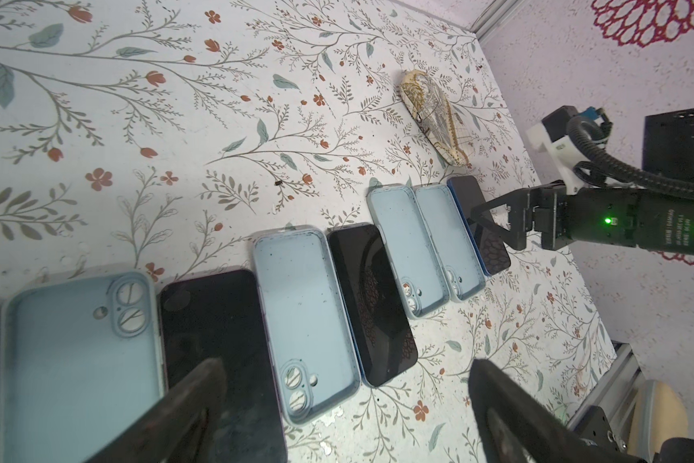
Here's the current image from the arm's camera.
Query: narrower than 3 centimetres, the pale blue-grey phone case at (x=317, y=374)?
Result: no
Query: Compute the depth of the pale blue-grey phone case at (x=317, y=374) in camera coordinates. Round it. Write numbers in words.
Result: twenty-three centimetres
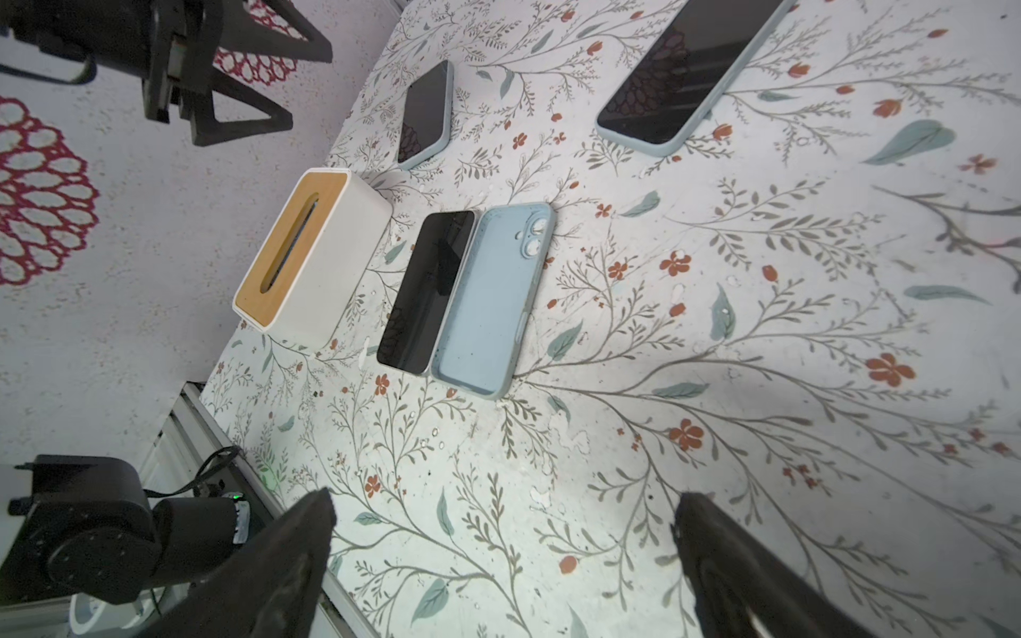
Query: Compute the depth of the pale blue case at (x=491, y=307) in camera coordinates. Round it. Write numbers in words.
Result: twenty-nine centimetres
